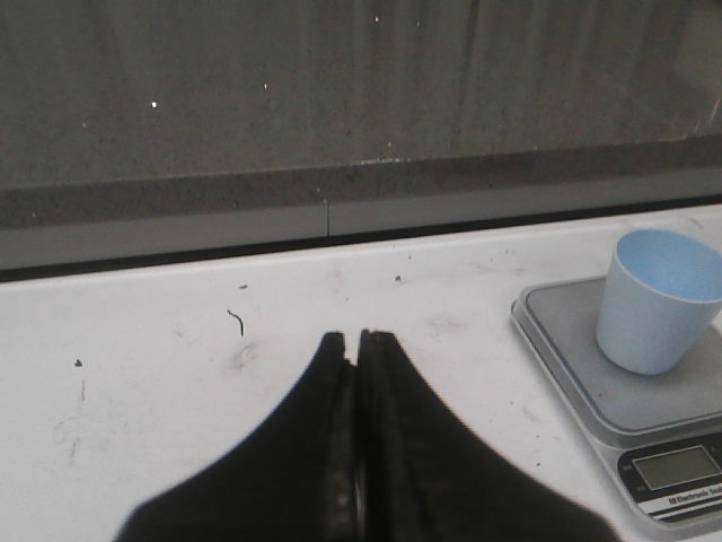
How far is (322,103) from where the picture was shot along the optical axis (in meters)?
0.503

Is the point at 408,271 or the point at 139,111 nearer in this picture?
the point at 139,111

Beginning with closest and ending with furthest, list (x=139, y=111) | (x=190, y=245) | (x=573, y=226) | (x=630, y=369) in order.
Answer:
(x=630, y=369) < (x=139, y=111) < (x=190, y=245) < (x=573, y=226)

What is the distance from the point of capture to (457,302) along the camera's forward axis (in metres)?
0.510

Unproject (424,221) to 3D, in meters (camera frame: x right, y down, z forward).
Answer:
(0.066, -0.025, 0.584)

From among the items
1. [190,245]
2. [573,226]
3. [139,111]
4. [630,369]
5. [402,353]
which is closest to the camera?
[402,353]

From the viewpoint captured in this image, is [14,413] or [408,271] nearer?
[14,413]

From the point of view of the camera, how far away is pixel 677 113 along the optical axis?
58.2 cm

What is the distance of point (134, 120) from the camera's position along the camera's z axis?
0.480 metres

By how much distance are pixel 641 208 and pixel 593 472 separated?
365mm

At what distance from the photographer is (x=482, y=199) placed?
579 mm

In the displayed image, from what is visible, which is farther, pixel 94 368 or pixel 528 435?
pixel 94 368

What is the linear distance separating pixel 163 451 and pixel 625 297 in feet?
1.069

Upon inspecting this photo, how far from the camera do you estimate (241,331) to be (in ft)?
1.550

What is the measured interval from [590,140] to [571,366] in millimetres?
267

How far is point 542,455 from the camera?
0.386 meters

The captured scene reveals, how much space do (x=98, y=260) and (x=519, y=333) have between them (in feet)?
1.291

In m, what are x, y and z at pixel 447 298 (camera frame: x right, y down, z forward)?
(0.079, 0.049, 0.512)

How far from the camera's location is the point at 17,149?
1.553 feet

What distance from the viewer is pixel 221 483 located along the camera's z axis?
6.4 centimetres

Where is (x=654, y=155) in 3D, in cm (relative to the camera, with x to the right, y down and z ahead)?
(30.9, -9.6, 58.8)

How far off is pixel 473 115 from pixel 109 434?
409mm

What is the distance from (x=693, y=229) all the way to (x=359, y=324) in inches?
15.61
